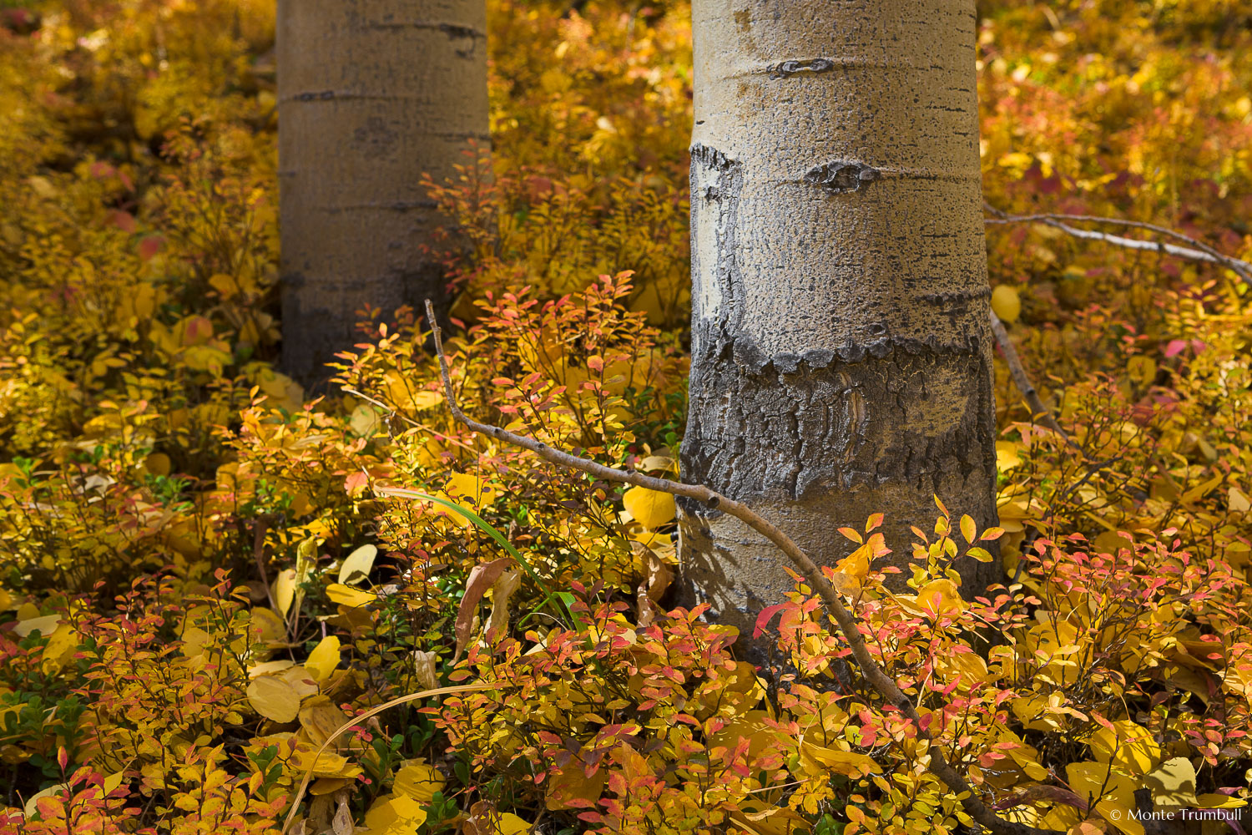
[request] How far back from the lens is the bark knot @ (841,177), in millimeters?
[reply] Approx. 877 mm.
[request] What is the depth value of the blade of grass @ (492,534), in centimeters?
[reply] Approx. 86.7 cm.
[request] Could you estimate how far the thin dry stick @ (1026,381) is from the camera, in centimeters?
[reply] Approx. 119.5 cm.
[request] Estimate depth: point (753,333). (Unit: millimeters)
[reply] Approx. 923 mm.
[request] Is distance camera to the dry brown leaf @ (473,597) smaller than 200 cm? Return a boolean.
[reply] True
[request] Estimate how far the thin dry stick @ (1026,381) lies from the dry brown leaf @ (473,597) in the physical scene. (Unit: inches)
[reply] Approx. 26.8 in.
